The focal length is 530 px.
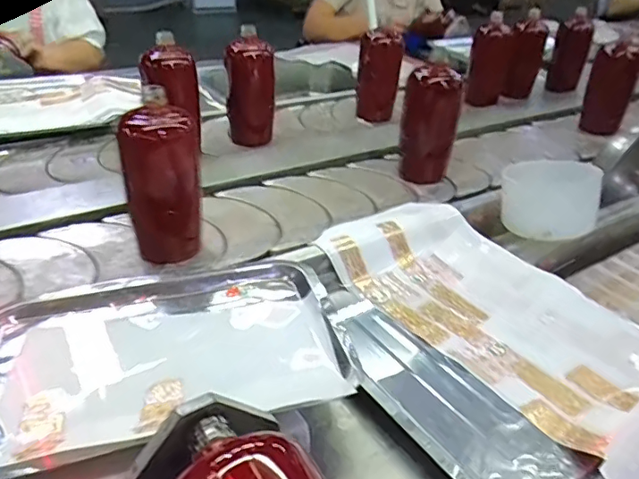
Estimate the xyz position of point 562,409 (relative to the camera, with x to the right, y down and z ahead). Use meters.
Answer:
(0.213, 0.149, 0.465)

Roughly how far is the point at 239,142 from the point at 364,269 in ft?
1.394

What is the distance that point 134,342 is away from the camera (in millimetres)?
469

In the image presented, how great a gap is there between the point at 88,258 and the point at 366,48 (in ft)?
2.281

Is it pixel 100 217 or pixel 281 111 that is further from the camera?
pixel 281 111

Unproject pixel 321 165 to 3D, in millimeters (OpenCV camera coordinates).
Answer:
(3, -123, 884)

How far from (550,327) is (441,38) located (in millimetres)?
1483

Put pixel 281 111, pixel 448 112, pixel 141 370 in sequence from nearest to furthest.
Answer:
1. pixel 141 370
2. pixel 448 112
3. pixel 281 111

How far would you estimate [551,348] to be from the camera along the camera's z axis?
1.761 feet

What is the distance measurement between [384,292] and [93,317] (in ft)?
1.009

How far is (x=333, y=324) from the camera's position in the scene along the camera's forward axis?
46.3 centimetres

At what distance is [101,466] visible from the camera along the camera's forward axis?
35.0 centimetres

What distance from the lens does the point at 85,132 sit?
2.997ft

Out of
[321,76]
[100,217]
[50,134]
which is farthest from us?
[321,76]

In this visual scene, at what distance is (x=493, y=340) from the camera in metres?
0.547

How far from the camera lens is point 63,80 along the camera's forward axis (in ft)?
3.504

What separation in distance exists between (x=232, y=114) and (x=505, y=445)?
0.706 metres

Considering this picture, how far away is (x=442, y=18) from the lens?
1.789 m

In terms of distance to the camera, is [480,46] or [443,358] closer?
[443,358]

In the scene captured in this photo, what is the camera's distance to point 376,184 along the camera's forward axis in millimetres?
832

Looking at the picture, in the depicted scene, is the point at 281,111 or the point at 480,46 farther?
the point at 480,46

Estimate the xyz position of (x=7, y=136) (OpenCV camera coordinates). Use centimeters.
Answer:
(-51.8, -17.1, 88.2)

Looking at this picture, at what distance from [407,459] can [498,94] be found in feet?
3.755
